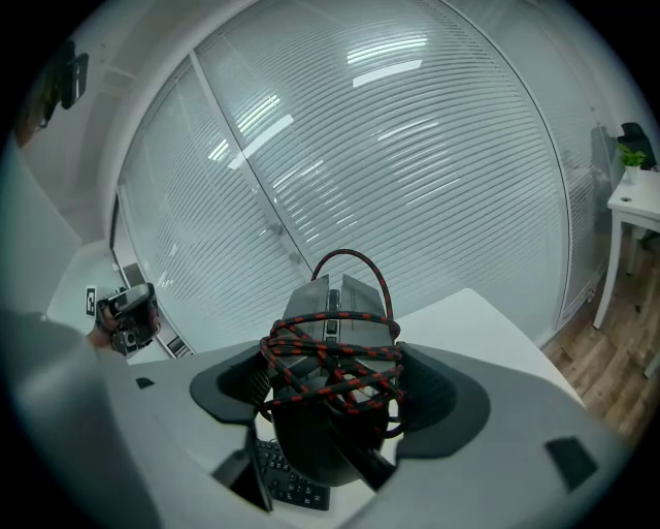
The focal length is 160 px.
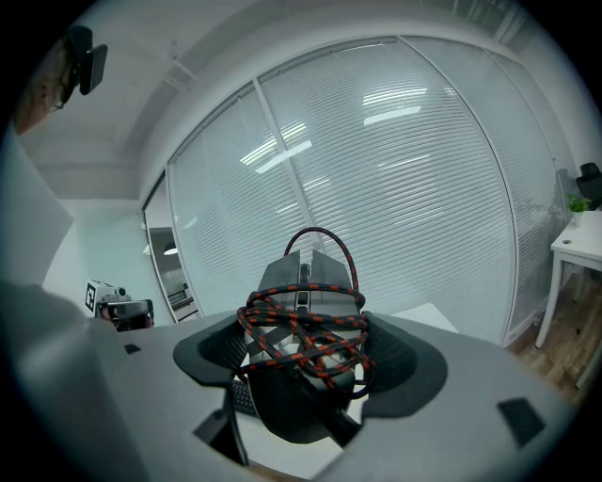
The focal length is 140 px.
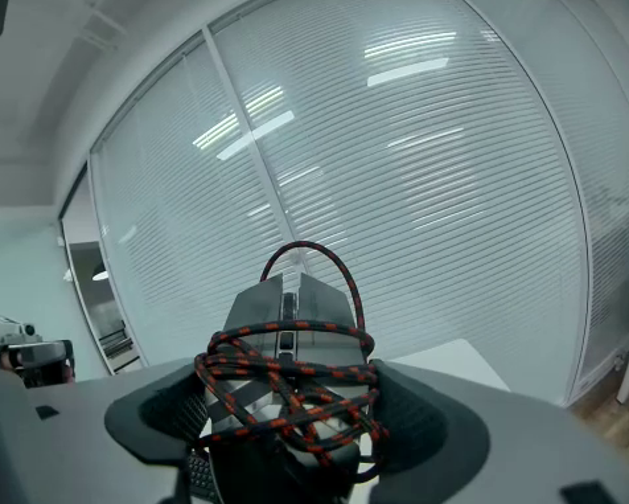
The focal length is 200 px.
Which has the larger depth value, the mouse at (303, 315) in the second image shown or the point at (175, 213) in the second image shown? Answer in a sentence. The point at (175, 213) in the second image shown is further.
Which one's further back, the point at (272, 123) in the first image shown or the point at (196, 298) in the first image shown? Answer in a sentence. My answer is the point at (196, 298) in the first image shown.
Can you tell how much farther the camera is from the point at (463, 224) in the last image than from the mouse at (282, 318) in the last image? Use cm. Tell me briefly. By about 47.2 cm.
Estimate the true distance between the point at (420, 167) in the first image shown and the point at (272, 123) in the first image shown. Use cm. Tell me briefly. roughly 47.1 cm
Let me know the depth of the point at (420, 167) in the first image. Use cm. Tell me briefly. 36.2 cm or so.
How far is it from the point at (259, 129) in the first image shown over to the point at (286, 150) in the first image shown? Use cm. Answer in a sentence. The distance is about 13.6 cm.
